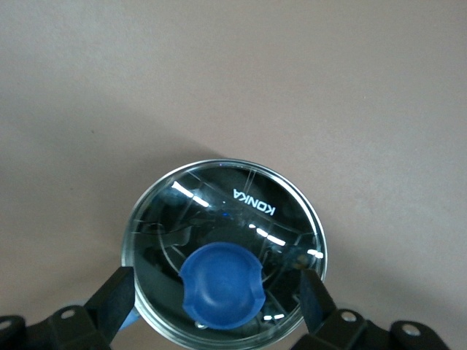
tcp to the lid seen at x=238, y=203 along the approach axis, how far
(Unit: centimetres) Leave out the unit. 8.0
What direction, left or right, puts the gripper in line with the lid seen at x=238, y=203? right
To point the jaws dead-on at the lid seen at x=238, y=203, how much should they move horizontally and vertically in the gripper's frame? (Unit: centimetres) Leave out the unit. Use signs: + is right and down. (1.3, -3.4)
